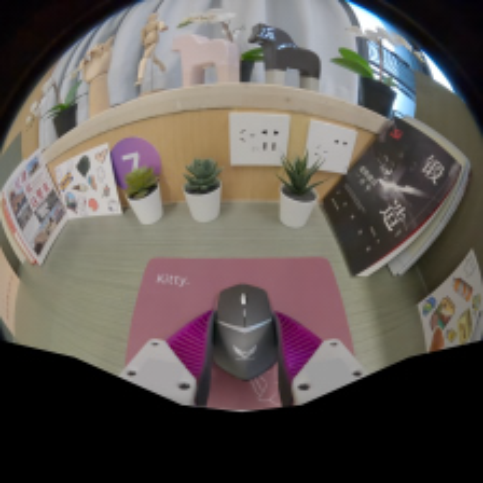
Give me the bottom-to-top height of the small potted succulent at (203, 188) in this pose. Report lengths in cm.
About 9.2 cm
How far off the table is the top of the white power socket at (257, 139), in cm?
About 16.0 cm
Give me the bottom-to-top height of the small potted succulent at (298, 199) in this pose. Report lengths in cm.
About 10.0 cm
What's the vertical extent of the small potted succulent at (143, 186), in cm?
About 8.9 cm
